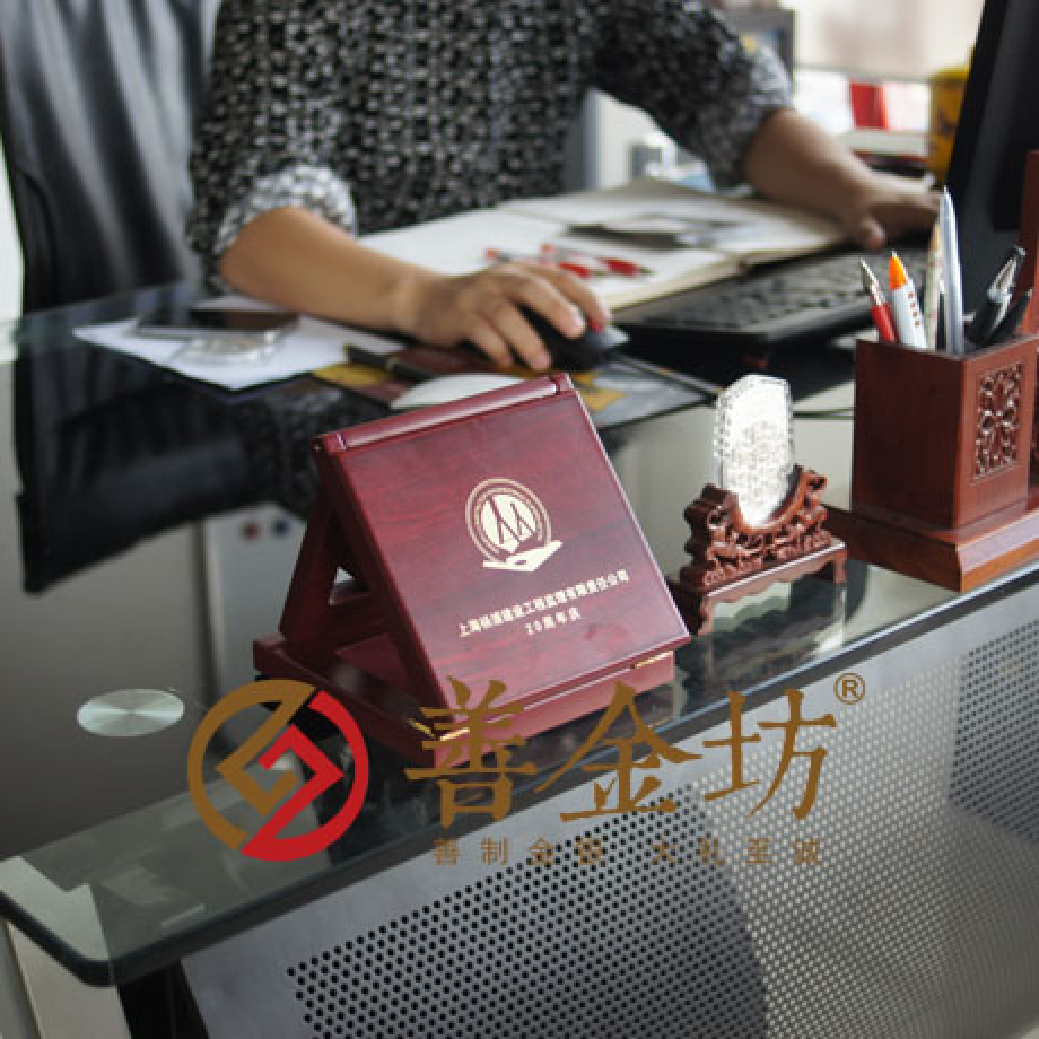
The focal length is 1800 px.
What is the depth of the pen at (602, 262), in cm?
167.3
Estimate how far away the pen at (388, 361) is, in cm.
139.2
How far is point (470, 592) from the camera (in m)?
0.637
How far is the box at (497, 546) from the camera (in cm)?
69.3
